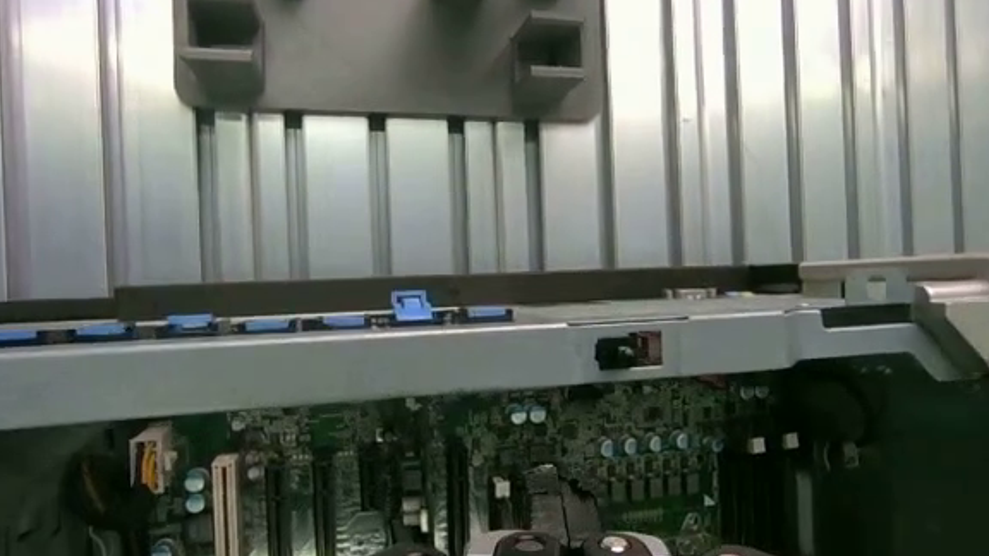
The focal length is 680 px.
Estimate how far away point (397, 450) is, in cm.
32.0
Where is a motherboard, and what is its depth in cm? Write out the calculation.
Pixel: (272, 498)
Opposite edges: (147, 532), (742, 447)
Size in pixels = √((742 − 147)² + (532 − 447)²) = 601 px
True size ≈ 29.0 cm
Depth = focal length × true size / size in pixels = 680 × 29.0 / 601 = 32.8 cm
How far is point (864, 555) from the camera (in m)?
0.329
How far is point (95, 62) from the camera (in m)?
0.308
